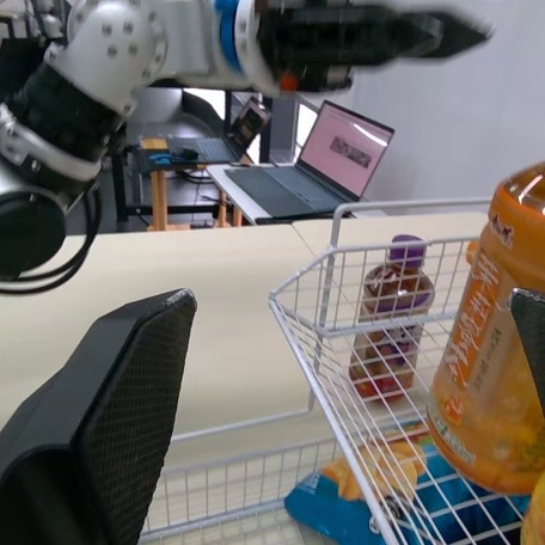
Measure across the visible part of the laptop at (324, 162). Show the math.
True size ≈ 35.8 cm
Opposite edges: (262, 207), (380, 123)
Size in pixels = √((380 - 262)² + (207 - 123)²) = 145 px
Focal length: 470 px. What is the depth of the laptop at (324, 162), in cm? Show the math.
Distance = focal length · true size / size in pixels = 470 · 35.8 / 145 = 116.0 cm
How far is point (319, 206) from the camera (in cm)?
111.6
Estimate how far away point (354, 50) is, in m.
0.224
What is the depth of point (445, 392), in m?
0.198
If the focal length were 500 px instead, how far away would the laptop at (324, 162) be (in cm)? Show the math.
Distance = focal length · true size / size in pixels = 500 · 35.8 / 145 = 123.4 cm
